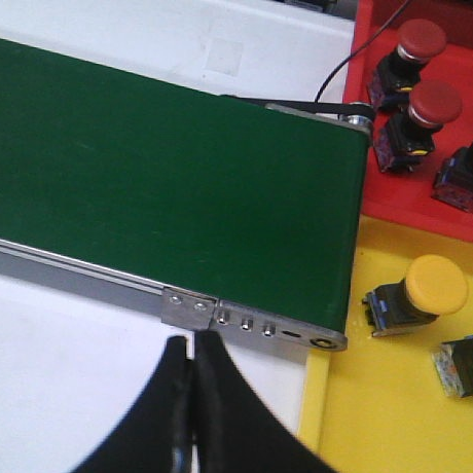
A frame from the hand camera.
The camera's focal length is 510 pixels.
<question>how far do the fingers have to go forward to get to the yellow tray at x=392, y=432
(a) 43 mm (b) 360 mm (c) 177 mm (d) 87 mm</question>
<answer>c</answer>
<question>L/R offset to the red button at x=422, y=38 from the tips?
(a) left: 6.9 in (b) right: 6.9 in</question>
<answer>b</answer>
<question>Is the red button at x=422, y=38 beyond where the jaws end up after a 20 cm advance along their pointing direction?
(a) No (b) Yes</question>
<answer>b</answer>
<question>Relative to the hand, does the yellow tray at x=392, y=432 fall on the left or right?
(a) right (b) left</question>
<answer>a</answer>
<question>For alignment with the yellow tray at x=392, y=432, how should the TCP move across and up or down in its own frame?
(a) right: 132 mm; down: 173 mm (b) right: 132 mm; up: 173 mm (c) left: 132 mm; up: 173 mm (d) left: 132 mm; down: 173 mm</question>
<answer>a</answer>
